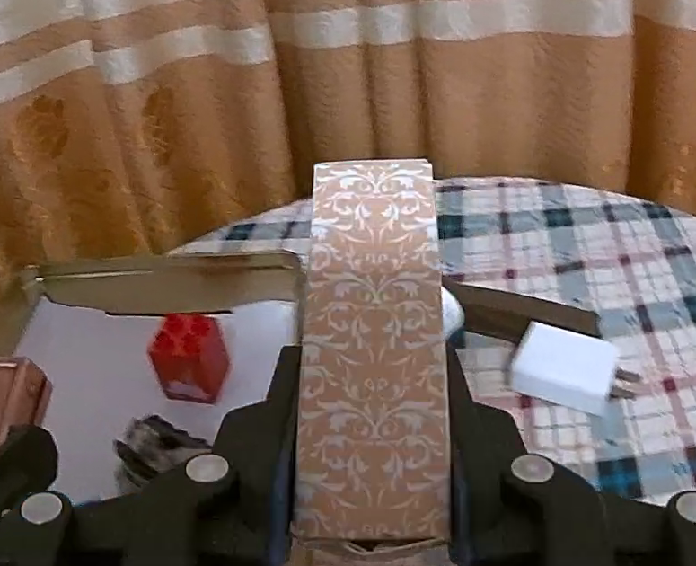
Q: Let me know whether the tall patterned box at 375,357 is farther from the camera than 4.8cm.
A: Yes
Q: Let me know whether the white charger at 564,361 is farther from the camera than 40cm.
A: No
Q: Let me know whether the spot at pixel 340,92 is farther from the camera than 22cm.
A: Yes
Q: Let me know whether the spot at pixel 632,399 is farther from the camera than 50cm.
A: No
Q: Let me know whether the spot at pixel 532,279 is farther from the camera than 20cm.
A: Yes
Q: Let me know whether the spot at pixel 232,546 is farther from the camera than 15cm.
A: No
